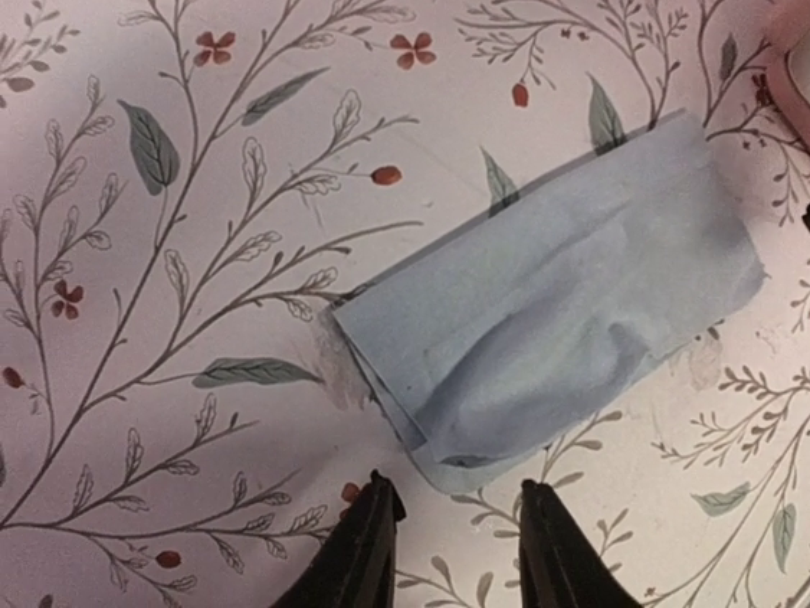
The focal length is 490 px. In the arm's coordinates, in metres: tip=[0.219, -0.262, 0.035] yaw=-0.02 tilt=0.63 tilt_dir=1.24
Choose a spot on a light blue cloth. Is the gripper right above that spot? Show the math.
Light blue cloth: at (510, 333)
Going straight down, the gripper lands at: (431, 464)
Gap right in the picture: about 0.021 m
Gap up in the picture: about 0.036 m
Picture right, in the arm's axes = (cos(yaw), sin(yaw)) = (cos(-0.02), sin(-0.02)) = (1.000, -0.020)
Picture up, in the arm's axes = (-sin(yaw), cos(yaw)) = (0.020, 1.000)
Move = gap right * picture right + gap up * picture up = 0.021 * (1.000, -0.020) + 0.036 * (0.020, 1.000) = (0.022, 0.036) m
Target = tip + move = (0.219, -0.262) + (0.022, 0.036) = (0.241, -0.226) m
Length of the move = sqrt(0.022^2 + 0.036^2) = 0.042 m
Lined up (within 0.02 m)? 0.042 >= 0.02, so no
